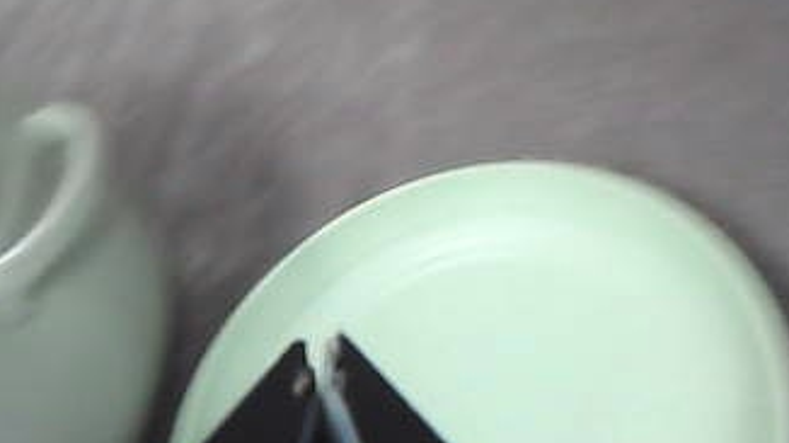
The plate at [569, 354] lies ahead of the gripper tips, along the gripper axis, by 19.4 centimeters.
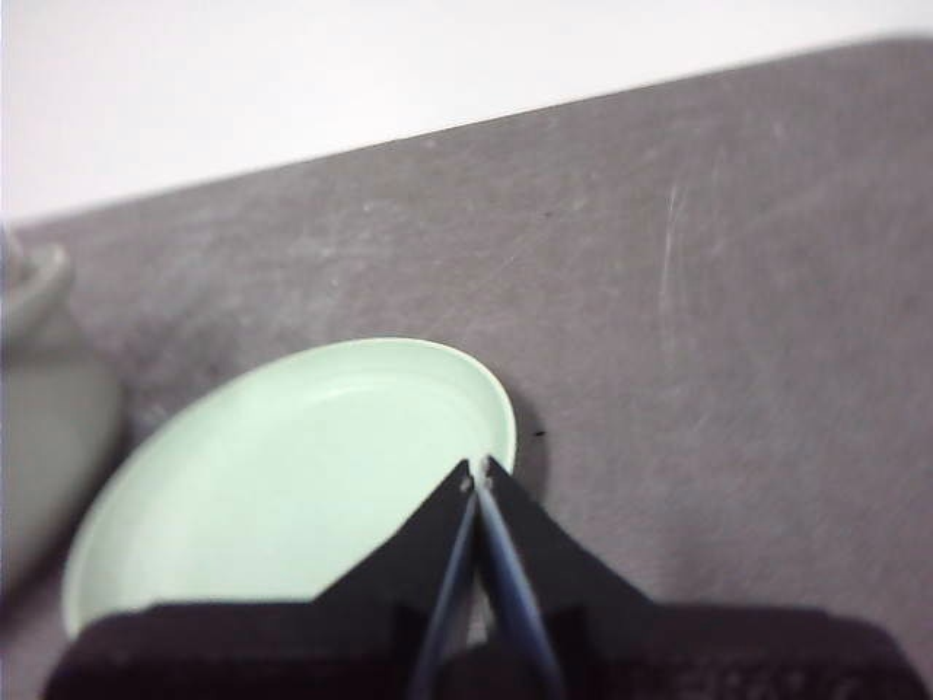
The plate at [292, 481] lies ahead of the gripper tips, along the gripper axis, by 16.2 centimeters.
